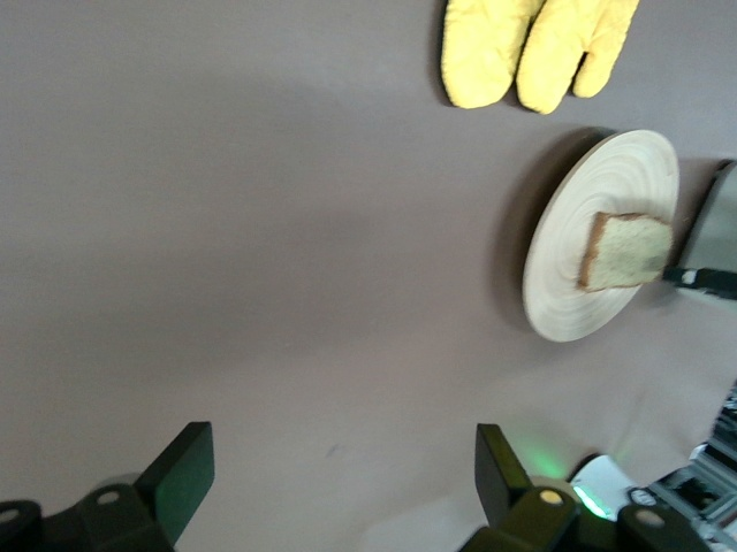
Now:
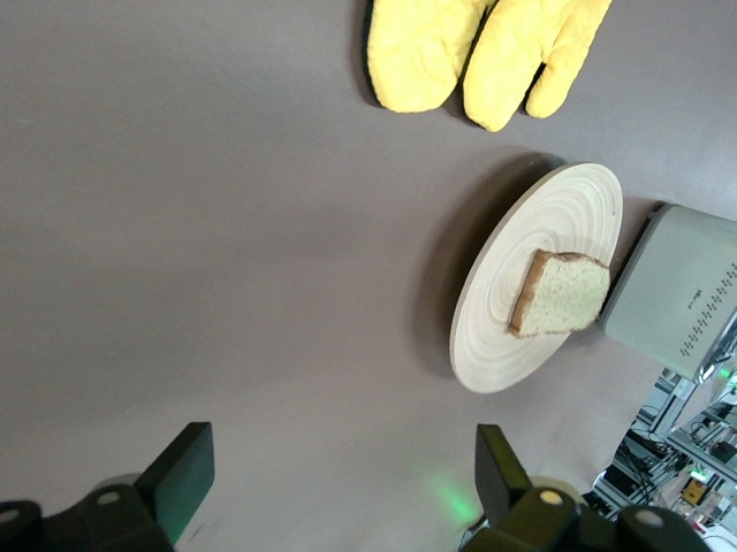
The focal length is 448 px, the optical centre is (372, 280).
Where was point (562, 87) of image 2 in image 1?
[605, 69]
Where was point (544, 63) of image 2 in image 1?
[586, 52]
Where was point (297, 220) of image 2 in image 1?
[397, 198]
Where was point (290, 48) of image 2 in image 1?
[388, 73]
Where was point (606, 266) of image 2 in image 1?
[667, 222]
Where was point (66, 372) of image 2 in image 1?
[252, 313]
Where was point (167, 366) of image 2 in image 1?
[312, 311]
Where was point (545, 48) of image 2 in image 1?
[585, 40]
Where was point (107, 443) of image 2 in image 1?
[275, 369]
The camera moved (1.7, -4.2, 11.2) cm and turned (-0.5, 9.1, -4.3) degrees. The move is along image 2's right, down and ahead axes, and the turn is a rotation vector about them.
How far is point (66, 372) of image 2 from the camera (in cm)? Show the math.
Same point in image 1: (252, 313)
Lens distortion: small
Corrected for the turn = (252, 313) rotated by (0.5, -9.1, 4.3) degrees = (170, 298)
Parallax in x = 170 - 66 = 104 px
Pixels from centre = 170 - 372 = -202 px
Depth = (focal length * move right - pixels from centre * move ahead) / parallax = (448 * 1.7 - (-202) * 11.2) / 104 = (761.6 - (-2262.4)) / 104 = 3024 / 104 = 29.1 cm
